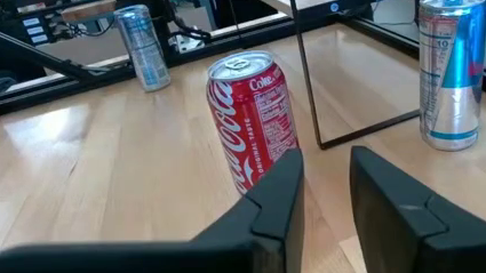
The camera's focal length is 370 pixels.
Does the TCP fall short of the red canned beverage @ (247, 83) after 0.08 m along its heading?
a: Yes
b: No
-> a: Yes
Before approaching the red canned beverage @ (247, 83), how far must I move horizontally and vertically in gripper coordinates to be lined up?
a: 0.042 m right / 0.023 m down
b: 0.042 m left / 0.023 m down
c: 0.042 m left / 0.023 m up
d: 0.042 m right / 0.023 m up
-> b: 0.042 m left / 0.023 m down
